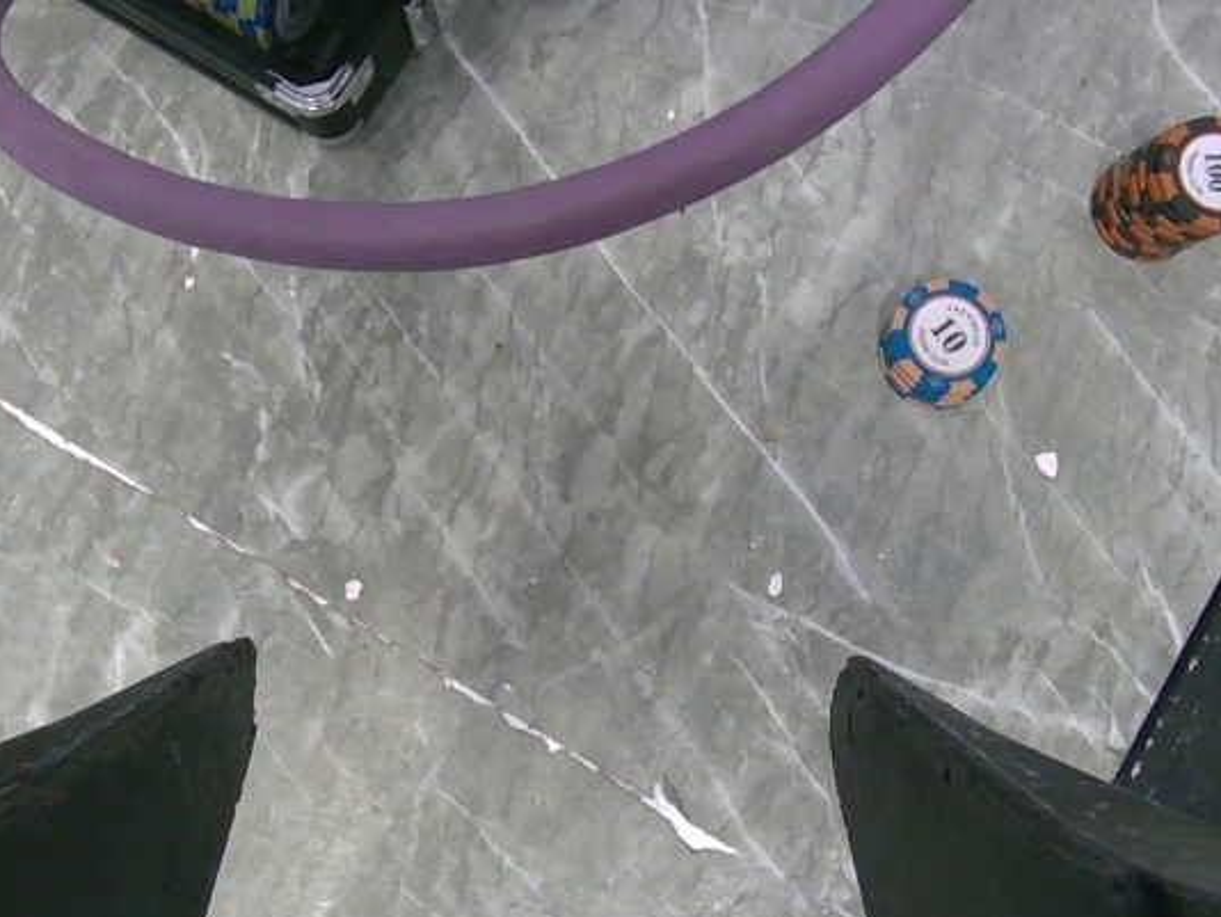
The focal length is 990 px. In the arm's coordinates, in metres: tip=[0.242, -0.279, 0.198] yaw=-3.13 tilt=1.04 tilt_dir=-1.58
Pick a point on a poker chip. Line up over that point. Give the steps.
Poker chip: pixel (943, 330)
Where the gripper would land: (543, 689)
Error right in the image ≈ 0.133 m
Error up in the image ≈ 0.122 m
Image right, in the arm's axes = (cos(yaw), sin(yaw)) = (cos(-3.13), sin(-3.13)) = (-1.000, -0.012)
Image up, in the arm's axes = (-sin(yaw), cos(yaw)) = (0.012, -1.000)
Move = error right · image right + error up · image up = 0.133 · (-1.000, -0.012) + 0.122 · (0.012, -1.000) = (-0.132, -0.124) m
Target = tip + move = (0.242, -0.279) + (-0.132, -0.124) = (0.110, -0.403) m
Length of the move = √((-0.132)² + (-0.124)²) = 0.181 m
Lined up already (within 0.02 m)? 0.181 ≥ 0.02, so no
